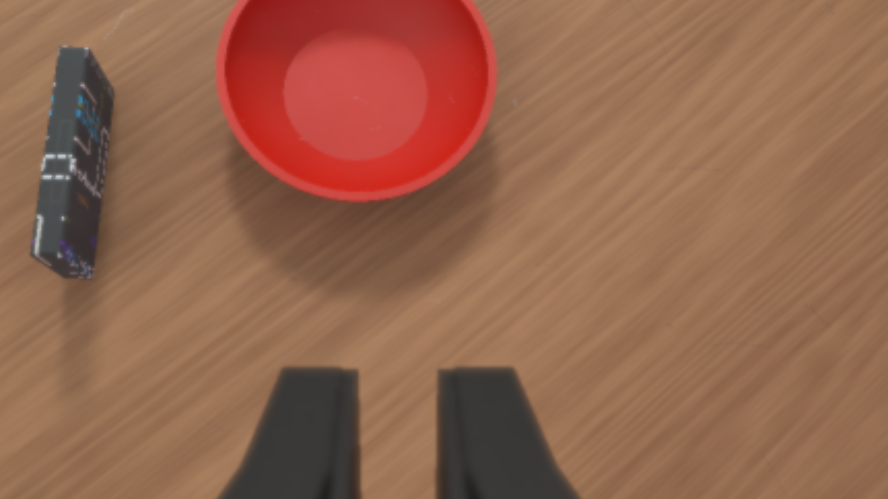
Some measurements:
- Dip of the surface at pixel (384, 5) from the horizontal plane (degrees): 41°
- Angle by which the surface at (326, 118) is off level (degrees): 0°
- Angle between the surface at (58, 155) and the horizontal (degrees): 0°
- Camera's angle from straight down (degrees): 15°
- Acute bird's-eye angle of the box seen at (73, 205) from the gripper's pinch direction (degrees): 89°
